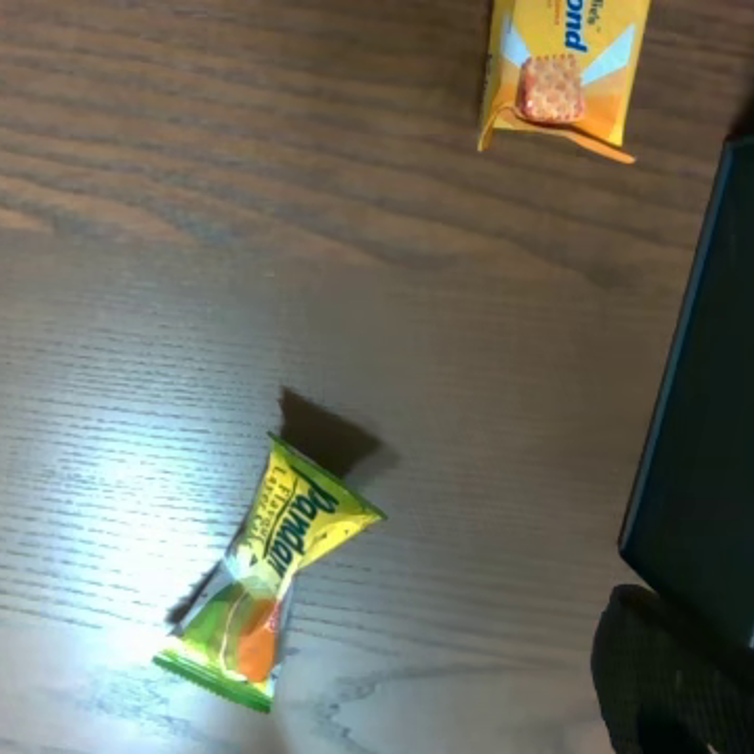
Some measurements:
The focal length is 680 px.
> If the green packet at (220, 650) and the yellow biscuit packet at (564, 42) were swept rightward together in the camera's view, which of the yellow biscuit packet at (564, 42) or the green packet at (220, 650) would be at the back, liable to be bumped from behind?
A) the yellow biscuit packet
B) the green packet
B
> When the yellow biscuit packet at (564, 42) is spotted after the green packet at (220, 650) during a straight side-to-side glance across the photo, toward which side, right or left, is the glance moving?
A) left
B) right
B
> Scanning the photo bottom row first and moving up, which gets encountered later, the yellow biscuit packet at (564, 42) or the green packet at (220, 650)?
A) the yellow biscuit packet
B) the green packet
A
